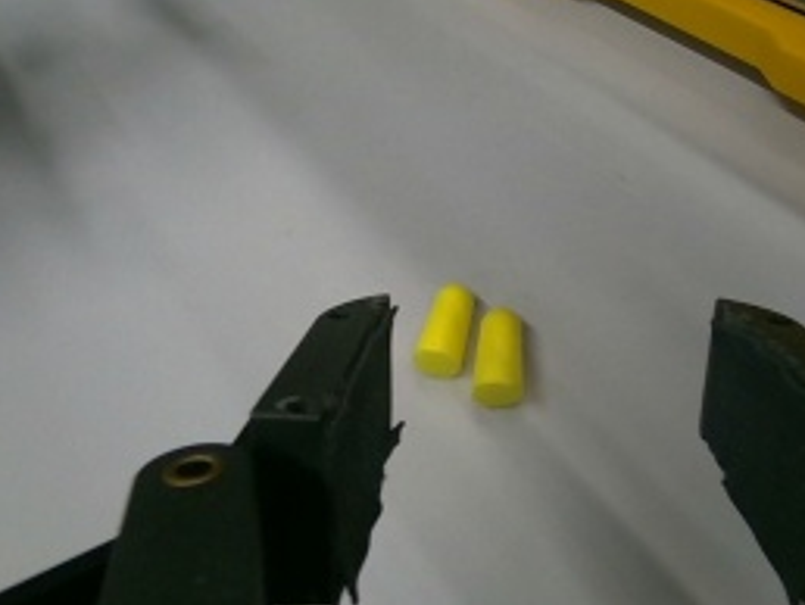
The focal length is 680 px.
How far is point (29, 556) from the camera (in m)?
0.167
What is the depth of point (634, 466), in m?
0.154
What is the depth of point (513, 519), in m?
0.152
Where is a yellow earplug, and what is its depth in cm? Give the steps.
Location: (441, 350)
Edge pixels: (436, 376), (454, 284)
Apparent size = √((454 − 436)² + (376 − 284)²) = 94 px
True size ≈ 2.5 cm
Distance from the camera = focal length × true size ÷ apparent size = 680 × 2.5 ÷ 94 = 18.1 cm
